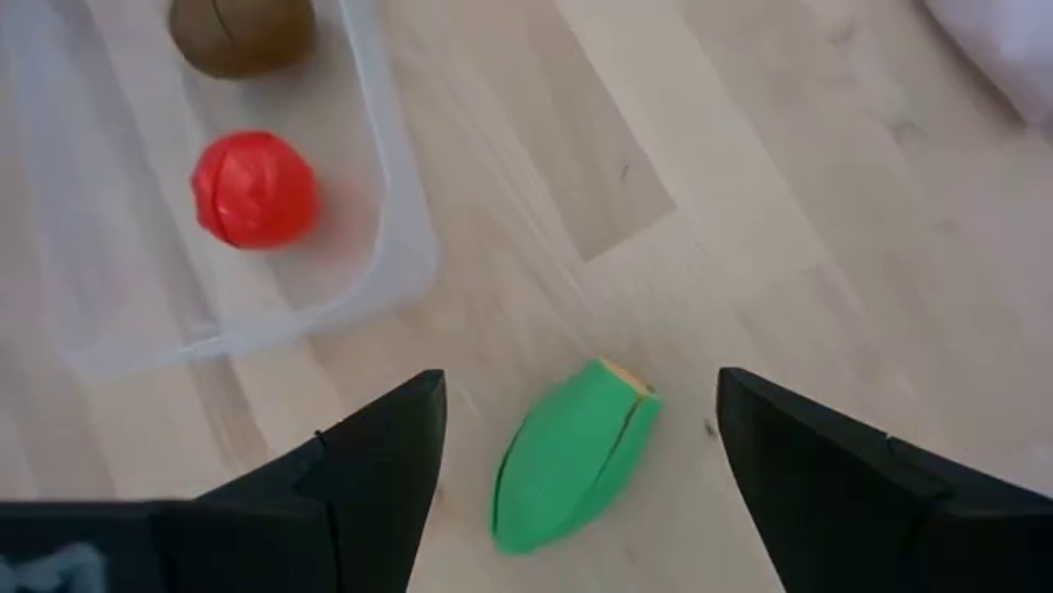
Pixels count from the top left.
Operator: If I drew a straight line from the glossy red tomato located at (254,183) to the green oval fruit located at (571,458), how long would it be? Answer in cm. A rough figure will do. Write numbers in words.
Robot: Seventeen centimetres.
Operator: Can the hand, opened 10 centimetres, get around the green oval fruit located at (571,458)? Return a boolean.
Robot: True
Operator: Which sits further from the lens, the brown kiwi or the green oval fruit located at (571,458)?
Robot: The brown kiwi.
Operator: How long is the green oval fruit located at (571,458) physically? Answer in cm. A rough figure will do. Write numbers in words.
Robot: Nine centimetres.
